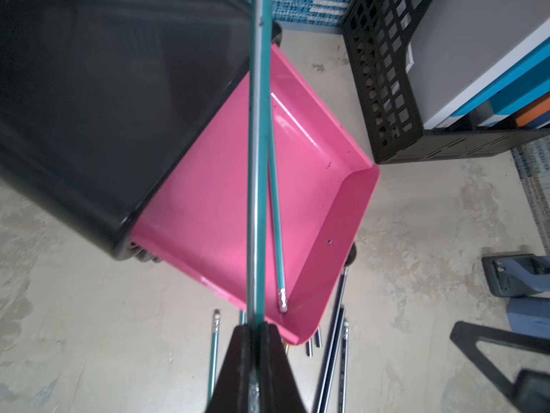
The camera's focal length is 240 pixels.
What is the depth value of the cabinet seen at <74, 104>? ~4.4 in
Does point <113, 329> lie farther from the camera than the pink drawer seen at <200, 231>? yes
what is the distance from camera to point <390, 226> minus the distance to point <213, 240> ~7.5 in
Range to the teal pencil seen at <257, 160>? ~2.9 in
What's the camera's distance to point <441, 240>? ~15.3 in
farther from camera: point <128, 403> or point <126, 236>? point <128, 403>
